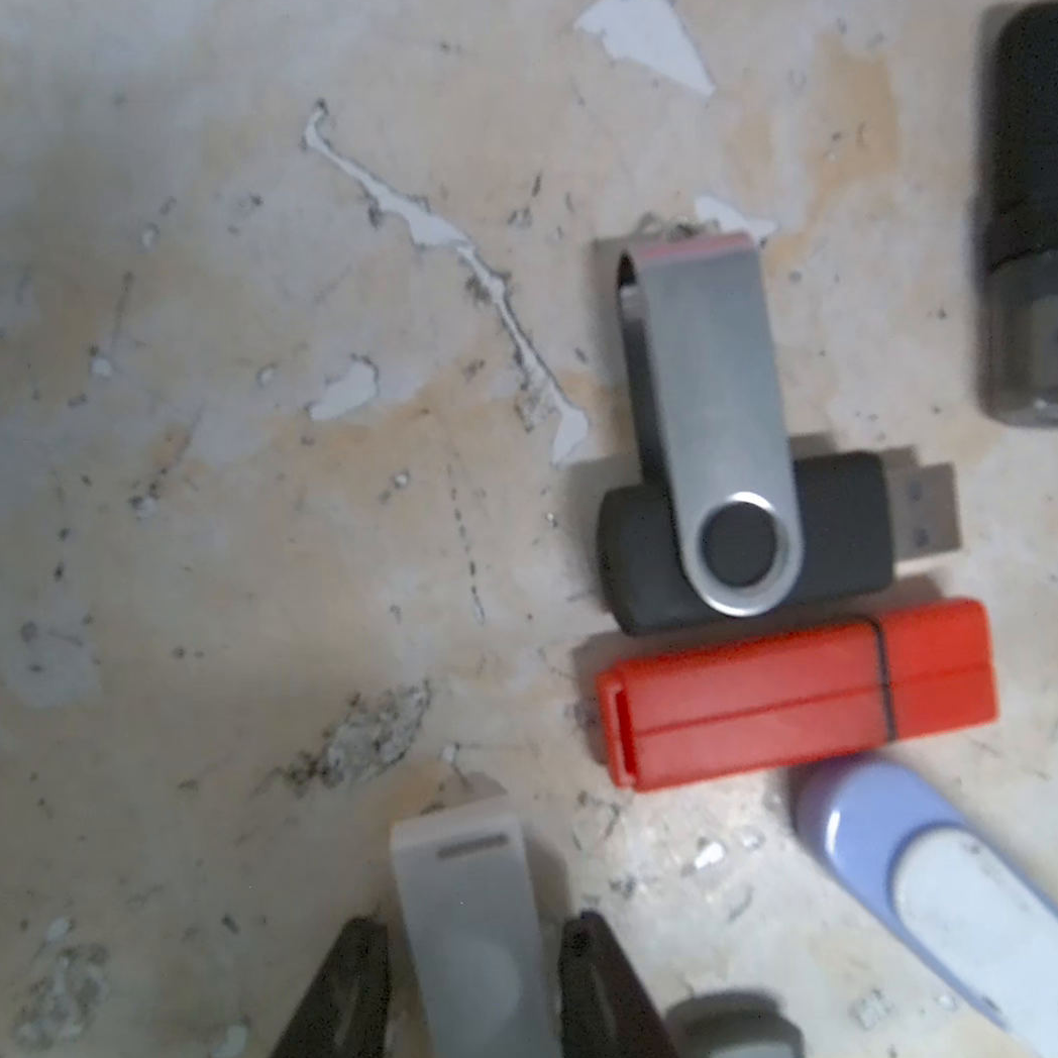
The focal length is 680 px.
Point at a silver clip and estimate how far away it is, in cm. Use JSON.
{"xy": [688, 284], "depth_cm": 8.9}
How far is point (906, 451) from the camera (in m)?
0.099
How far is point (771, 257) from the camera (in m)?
0.097
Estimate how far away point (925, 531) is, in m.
0.099
